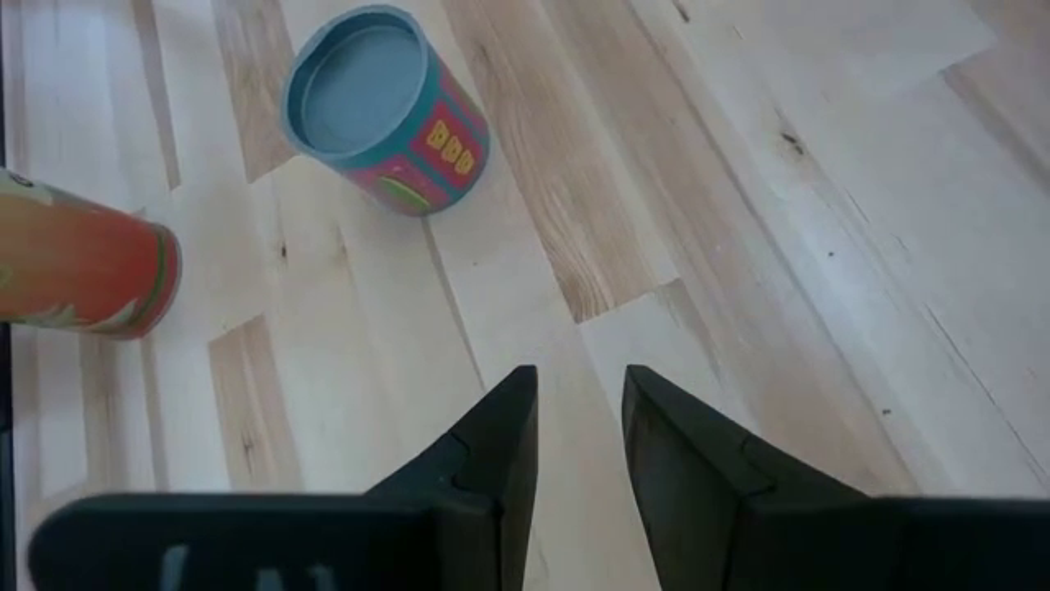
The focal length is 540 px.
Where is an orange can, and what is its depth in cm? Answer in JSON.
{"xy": [86, 261], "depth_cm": 24.2}
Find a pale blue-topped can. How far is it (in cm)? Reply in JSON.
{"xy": [386, 112], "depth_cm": 19.9}
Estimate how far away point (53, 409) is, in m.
0.291
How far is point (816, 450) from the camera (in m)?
0.174
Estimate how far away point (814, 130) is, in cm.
19.7
